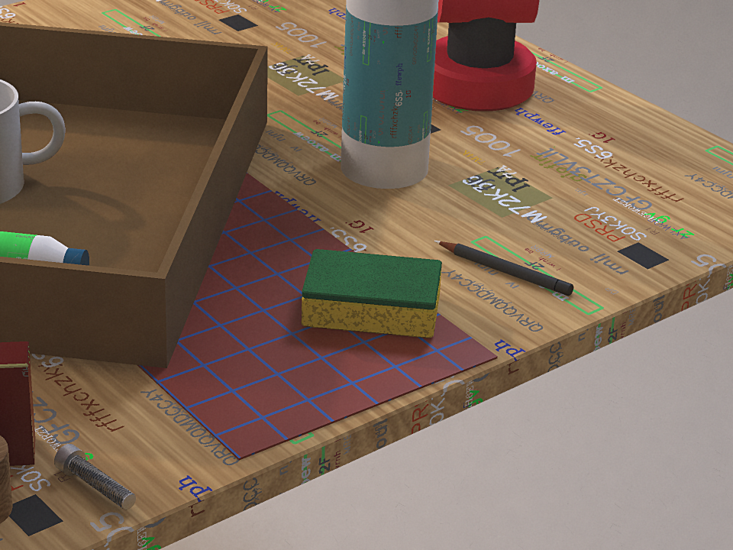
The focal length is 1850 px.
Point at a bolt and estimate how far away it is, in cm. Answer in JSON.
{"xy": [92, 475], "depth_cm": 119.8}
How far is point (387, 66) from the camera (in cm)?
151.3
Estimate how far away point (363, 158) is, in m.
1.564
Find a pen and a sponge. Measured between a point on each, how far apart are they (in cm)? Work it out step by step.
Pen: pixel (508, 267), depth ≈ 145.3 cm
Sponge: pixel (371, 293), depth ≈ 136.4 cm
Difference in the image plane ≈ 11.0 cm
Depth difference = 145.3 − 136.4 = 8.9 cm
Total distance = √(difference in the image plane² + depth difference²) = √(11.0² + 8.9²) = 14.1 cm
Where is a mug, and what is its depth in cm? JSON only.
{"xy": [12, 139], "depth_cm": 150.3}
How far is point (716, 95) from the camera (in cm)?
361.5
